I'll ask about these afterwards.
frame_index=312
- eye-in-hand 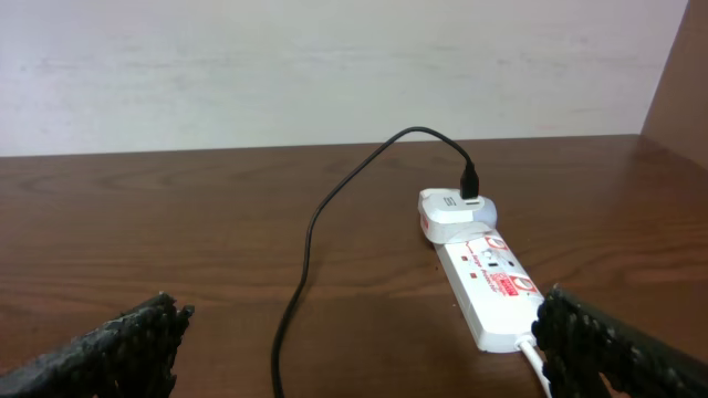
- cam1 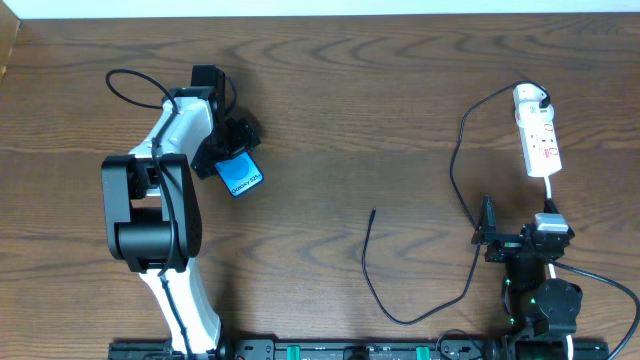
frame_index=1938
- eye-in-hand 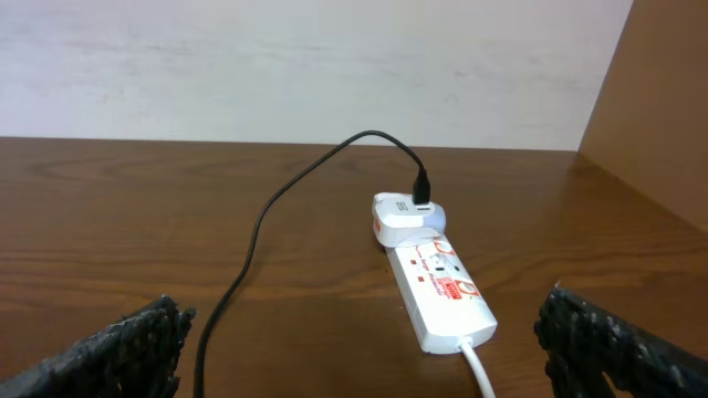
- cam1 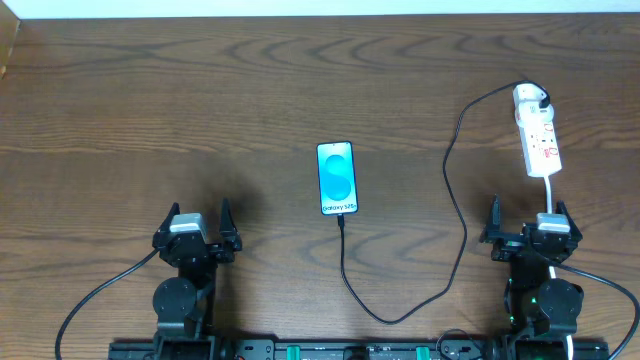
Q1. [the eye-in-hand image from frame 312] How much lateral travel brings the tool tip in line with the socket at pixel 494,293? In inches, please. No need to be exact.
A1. Roughly 4 inches right for the socket at pixel 494,293.

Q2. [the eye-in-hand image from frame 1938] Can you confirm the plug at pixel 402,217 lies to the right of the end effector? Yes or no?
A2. yes

